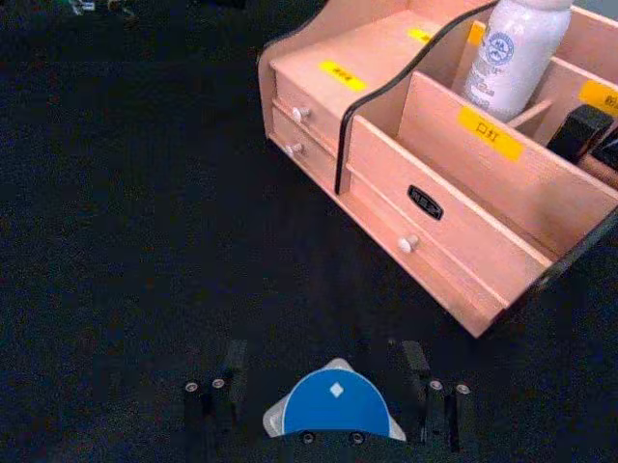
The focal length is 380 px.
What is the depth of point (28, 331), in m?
0.274
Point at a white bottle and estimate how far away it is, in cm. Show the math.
Position in the image: (524, 34)
Opposite edges: (485, 34), (546, 65)
Apparent size = √((546 - 485)² + (65 - 34)²) = 68 px
Real size ≈ 4.3 cm
Distance from the camera = focal length · real size / apparent size = 380 · 4.3 / 68 = 24.0 cm
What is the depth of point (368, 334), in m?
0.272
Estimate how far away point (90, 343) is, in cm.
26.8
